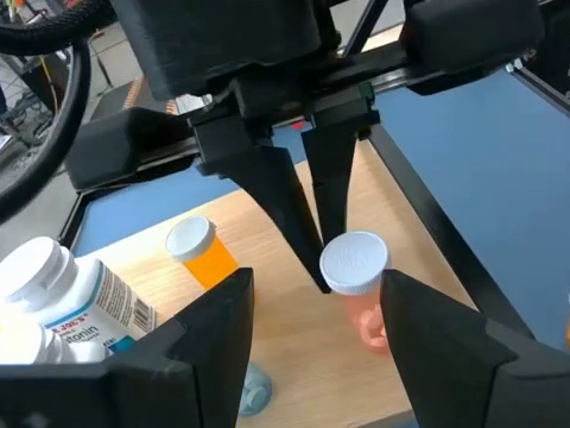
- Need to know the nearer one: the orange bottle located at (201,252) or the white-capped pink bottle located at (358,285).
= white-capped pink bottle
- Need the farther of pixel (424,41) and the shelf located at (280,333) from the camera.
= shelf located at (280,333)
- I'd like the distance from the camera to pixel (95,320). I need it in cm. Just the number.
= 20.4
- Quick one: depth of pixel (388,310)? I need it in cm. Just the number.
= 9.8
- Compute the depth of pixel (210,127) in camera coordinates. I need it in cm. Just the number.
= 14.9
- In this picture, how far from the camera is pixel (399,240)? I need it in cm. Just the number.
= 21.7
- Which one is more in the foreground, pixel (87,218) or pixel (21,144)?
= pixel (87,218)
